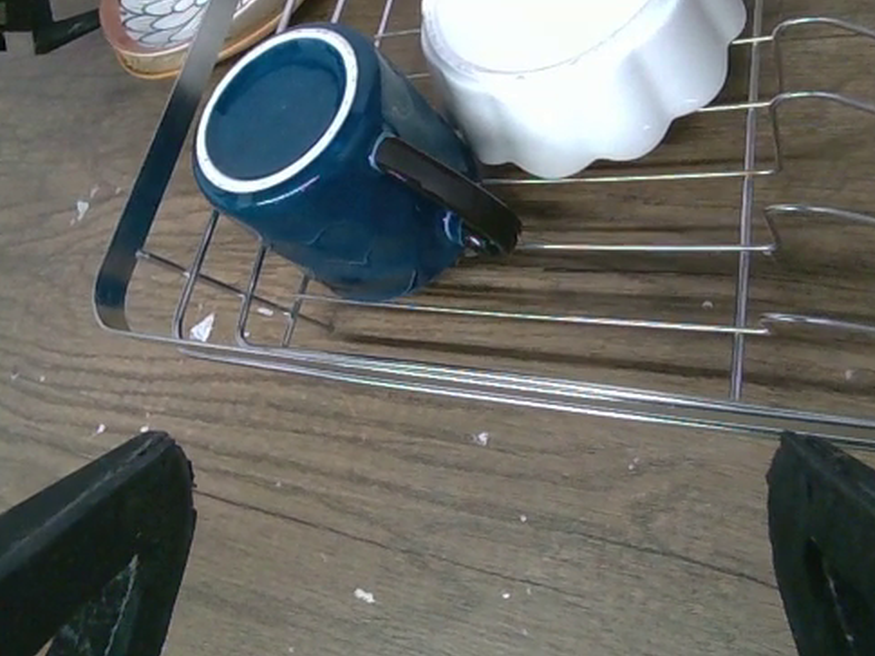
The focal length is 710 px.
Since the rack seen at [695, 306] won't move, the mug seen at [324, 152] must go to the right in the image to meet it.
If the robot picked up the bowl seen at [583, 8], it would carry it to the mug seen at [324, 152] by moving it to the left in the frame.
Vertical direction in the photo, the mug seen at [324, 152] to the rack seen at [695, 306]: down.
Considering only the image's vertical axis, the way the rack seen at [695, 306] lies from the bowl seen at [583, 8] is down.
